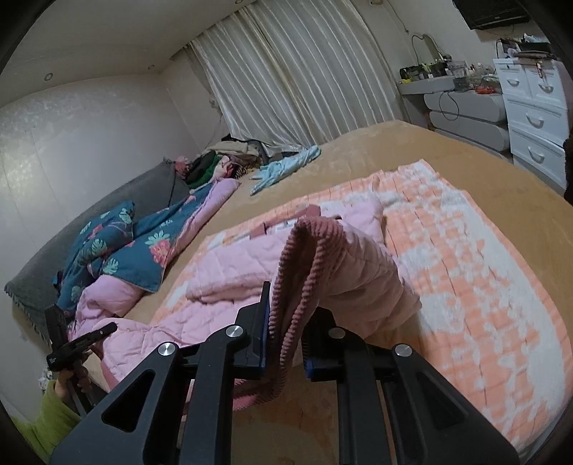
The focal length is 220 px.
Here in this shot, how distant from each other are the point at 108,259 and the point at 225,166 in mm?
1628

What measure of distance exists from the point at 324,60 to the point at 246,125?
137.0 cm

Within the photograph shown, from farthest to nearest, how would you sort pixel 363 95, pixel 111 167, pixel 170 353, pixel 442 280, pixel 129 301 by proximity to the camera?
pixel 363 95 > pixel 111 167 > pixel 129 301 > pixel 442 280 > pixel 170 353

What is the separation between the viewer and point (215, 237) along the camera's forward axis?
3.223ft

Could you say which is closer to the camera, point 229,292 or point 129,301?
point 229,292

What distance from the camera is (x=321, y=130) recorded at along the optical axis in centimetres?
263.5

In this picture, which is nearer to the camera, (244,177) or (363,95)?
(244,177)

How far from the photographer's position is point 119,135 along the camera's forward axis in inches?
70.76

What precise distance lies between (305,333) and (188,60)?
12.461 feet

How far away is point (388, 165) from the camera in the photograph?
75.1 centimetres

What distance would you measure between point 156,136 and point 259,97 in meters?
1.460

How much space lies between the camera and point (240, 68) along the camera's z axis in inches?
88.72

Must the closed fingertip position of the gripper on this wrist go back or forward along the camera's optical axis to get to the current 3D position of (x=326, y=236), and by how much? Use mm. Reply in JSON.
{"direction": "back", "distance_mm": 53}

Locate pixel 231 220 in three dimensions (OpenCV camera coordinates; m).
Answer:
(-0.269, -0.069, 1.090)

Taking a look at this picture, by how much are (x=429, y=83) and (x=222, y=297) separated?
2.366 metres

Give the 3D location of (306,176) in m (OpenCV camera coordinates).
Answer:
(0.111, -0.300, 1.113)

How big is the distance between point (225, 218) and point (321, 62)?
2.392m

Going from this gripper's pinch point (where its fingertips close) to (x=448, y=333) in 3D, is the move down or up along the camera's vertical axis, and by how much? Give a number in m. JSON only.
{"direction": "down", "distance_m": 0.096}

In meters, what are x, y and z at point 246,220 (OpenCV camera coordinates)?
(-0.175, -0.065, 0.992)

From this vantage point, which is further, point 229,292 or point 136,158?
point 136,158

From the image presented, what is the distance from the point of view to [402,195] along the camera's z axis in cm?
51.7

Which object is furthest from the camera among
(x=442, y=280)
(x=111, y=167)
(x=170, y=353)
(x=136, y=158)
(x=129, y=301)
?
(x=136, y=158)

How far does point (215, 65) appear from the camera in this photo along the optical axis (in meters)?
2.244

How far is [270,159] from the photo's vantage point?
9.059 feet

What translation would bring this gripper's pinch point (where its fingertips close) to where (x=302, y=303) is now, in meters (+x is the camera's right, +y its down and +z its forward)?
(0.005, -0.011, -0.051)

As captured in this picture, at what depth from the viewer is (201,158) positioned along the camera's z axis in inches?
91.58

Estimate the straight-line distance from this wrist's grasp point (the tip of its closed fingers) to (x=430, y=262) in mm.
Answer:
318
